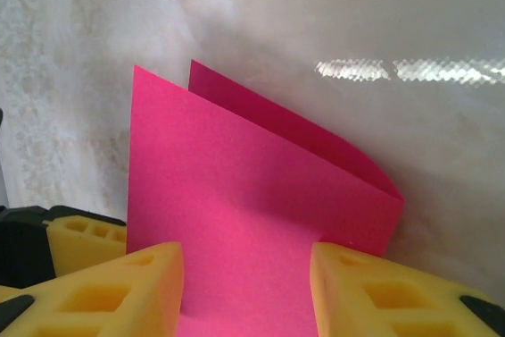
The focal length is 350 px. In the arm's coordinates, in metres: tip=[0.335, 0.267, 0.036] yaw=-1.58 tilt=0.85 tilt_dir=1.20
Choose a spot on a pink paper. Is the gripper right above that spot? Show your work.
Pink paper: at (238, 180)
Going straight down, the gripper lands at: (264, 250)
Offset right in the image ≈ -0.007 m
Offset up in the image ≈ 0.020 m
Image right, in the arm's axes = (cos(yaw), sin(yaw)) = (cos(-1.58), sin(-1.58)) = (-0.009, -1.000)
Image up, in the arm's axes = (-sin(yaw), cos(yaw)) = (1.000, -0.009)
Move = offset right × image right + offset up × image up = -0.007 × (-0.009, -1.000) + 0.020 × (1.000, -0.009) = (0.020, 0.007) m
New position = tip + move = (0.335, 0.267) + (0.020, 0.007) = (0.355, 0.274) m
Distance to move = √(0.020² + 0.007²) = 0.021 m
Lined up (within 0.02 m)? 0.021 ≥ 0.02, so no
